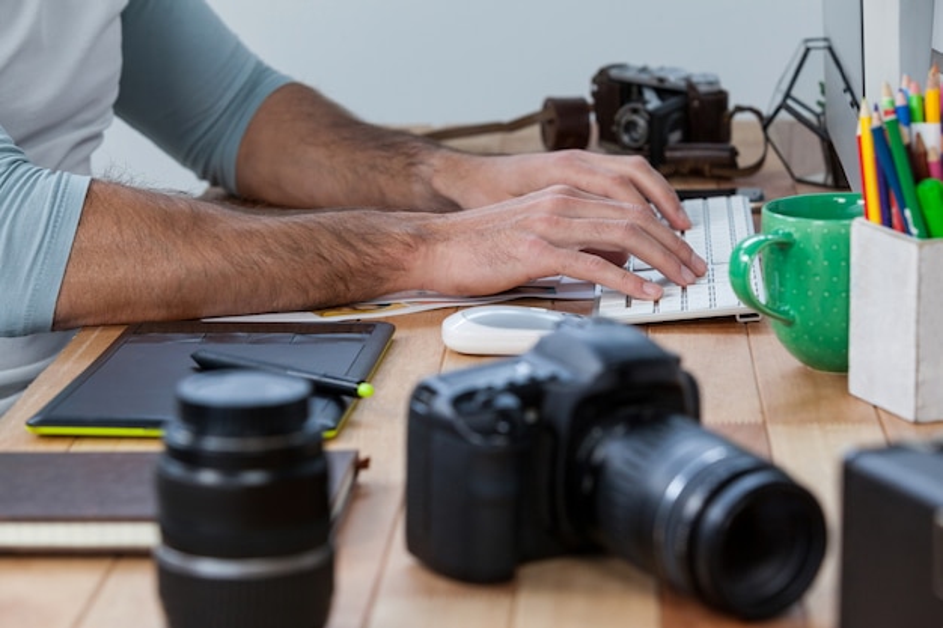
The real-world length of the black dslr camera at [601, 476] comes to approximately 0.2 metres.
Edge to edge, the black dslr camera at [601, 476] spans 0.1 metres.
Along the camera's viewing axis, the black dslr camera at [601, 476] is 1.1 metres out.
The z-distance from the camera to the green ceramic mug at [803, 274] is 1.4 metres.
